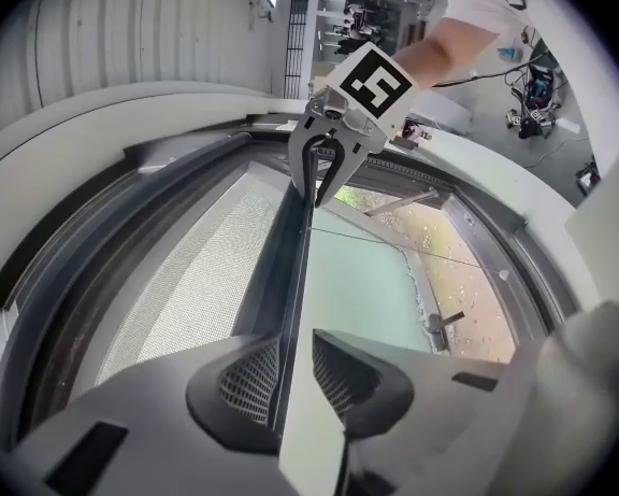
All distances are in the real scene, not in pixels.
| point (348, 296) → point (388, 270) length | 23.7 centimetres. |
| farther item, point (392, 239) vs point (389, 281) | Point (392, 239). |
| farther object (point (348, 296) | point (226, 316)) | Point (348, 296). |
| point (388, 270) vs point (227, 241) closest | Point (227, 241). |
| Euclidean point (226, 316)–point (389, 281) | 47.7 centimetres. |
| measured depth of point (261, 142) | 47.4 centimetres. |
